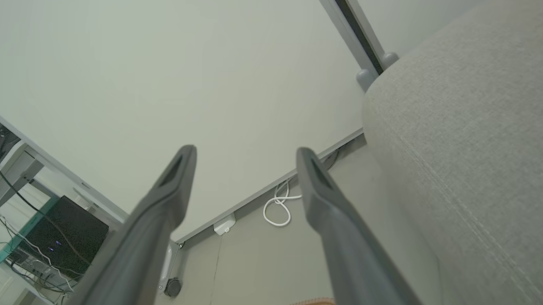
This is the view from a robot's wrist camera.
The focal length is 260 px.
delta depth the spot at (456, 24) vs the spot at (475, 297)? The depth gap between the spot at (475, 297) and the farther spot at (456, 24) is 16 cm.
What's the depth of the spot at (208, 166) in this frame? In this image, the depth of the spot at (208, 166) is roughly 87 cm.
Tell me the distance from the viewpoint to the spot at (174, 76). The spot at (174, 76) sits 69 cm from the camera.
